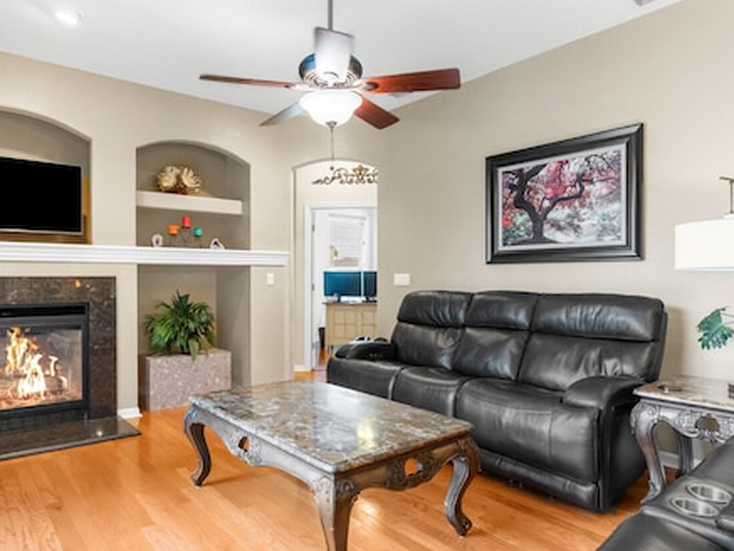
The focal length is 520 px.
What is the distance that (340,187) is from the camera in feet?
22.5

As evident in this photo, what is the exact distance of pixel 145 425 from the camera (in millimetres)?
3944

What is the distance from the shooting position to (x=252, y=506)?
101 inches

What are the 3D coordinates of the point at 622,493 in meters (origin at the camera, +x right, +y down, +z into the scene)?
(1.28, 1.10, 2.64)

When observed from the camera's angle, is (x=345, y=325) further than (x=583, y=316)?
Yes

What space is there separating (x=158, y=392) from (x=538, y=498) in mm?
3167

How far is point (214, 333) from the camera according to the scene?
527 centimetres

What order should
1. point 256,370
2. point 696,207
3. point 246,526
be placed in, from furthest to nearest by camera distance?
point 256,370
point 696,207
point 246,526

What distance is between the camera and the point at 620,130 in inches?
134

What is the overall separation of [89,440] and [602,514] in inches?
125

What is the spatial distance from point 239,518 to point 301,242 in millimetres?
4316

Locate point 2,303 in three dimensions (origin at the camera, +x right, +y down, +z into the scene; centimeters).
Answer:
(-262, 20, 363)

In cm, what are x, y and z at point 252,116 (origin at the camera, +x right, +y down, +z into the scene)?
(-110, -152, 500)

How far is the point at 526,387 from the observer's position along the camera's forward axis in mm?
3139

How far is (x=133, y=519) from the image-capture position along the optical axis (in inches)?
94.3

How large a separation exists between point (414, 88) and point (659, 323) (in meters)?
1.84

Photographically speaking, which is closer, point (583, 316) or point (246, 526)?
point (246, 526)

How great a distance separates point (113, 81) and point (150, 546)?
358 cm

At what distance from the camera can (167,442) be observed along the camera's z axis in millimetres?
3540

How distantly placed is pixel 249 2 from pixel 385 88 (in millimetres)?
1080

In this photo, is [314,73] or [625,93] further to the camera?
[625,93]

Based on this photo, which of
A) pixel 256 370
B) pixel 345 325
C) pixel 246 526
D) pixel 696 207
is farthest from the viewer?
pixel 345 325

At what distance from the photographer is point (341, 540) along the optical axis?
71.5 inches
